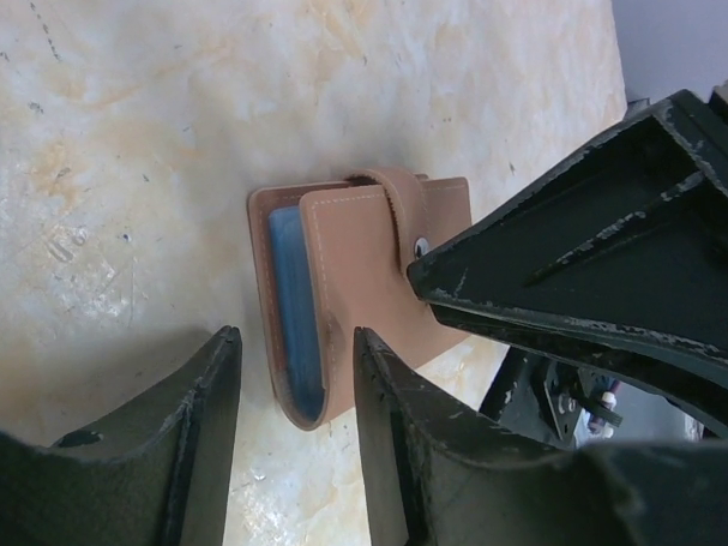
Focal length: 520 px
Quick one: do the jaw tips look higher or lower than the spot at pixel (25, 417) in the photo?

The jaw tips are higher in the photo.

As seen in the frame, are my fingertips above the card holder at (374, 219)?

No.

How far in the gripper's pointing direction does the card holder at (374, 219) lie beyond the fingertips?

Estimated 4.0 cm.

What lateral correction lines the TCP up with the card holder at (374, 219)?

2.5 cm right.

